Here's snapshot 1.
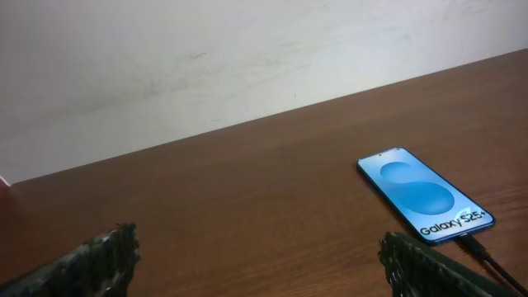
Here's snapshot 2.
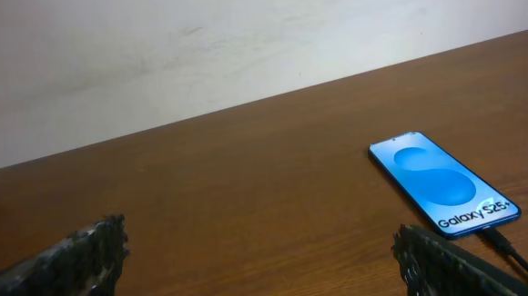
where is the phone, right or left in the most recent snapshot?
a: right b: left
a: right
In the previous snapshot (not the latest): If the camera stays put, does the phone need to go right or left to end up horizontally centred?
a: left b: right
a: left
